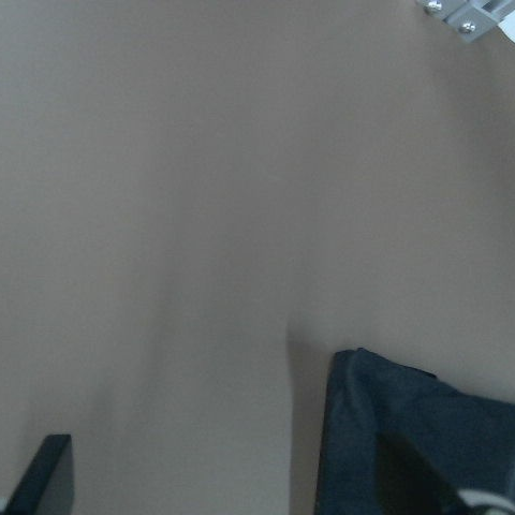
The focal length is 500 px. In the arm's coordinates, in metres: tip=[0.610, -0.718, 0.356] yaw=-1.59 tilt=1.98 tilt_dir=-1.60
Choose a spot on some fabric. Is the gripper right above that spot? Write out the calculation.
Fabric: at (469, 435)
Where the gripper would land: (223, 437)
Gap right in the picture ≈ 0.132 m
Gap up in the picture ≈ 0.042 m
Picture right, in the arm's axes = (cos(yaw), sin(yaw)) = (cos(-1.59), sin(-1.59)) = (-0.019, -1.000)
Picture up, in the arm's axes = (-sin(yaw), cos(yaw)) = (1.000, -0.019)
Move = gap right × picture right + gap up × picture up = 0.132 × (-0.019, -1.000) + 0.042 × (1.000, -0.019) = (0.039, -0.133) m
Goal = tip + move = (0.610, -0.718) + (0.039, -0.133) = (0.649, -0.851) m
Distance to move = √(0.039² + (-0.133)²) = 0.139 m
Lined up (within 0.02 m)? 0.139 ≥ 0.02, so no
